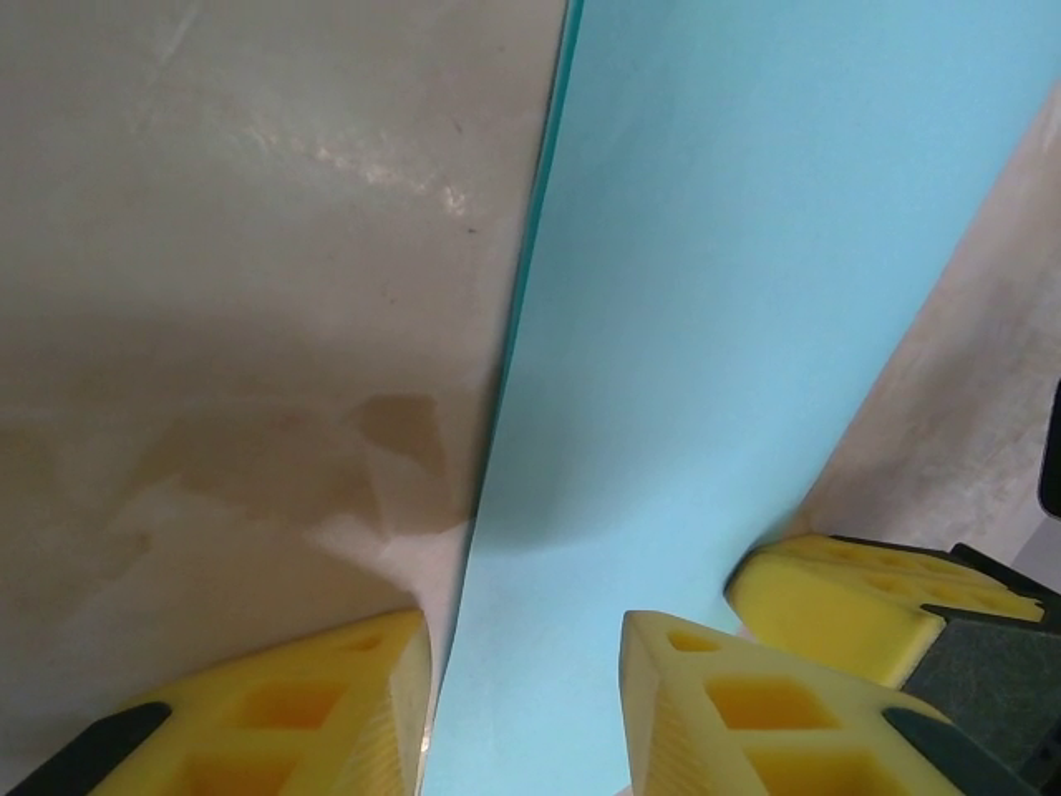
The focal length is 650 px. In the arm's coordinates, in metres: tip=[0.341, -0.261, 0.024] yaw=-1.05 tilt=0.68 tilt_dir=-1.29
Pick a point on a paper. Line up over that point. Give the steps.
Paper: pixel (771, 174)
Spot straight below the gripper: (486, 599)
Gap right in the image: about 0.048 m
Gap up in the image: about 0.057 m
Image right, in the arm's axes = (cos(yaw), sin(yaw)) = (cos(-1.05), sin(-1.05)) = (0.498, -0.867)
Image up, in the arm's axes = (-sin(yaw), cos(yaw)) = (0.867, 0.498)
Move = gap right * image right + gap up * image up = 0.048 * (0.498, -0.867) + 0.057 * (0.867, 0.498) = (0.073, -0.013) m
Target = tip + move = (0.341, -0.261) + (0.073, -0.013) = (0.414, -0.274) m
Distance to move = sqrt(0.073^2 + (-0.013)^2) = 0.074 m
Lined up to begin with (within 0.02 m)? 0.074 >= 0.02, so no
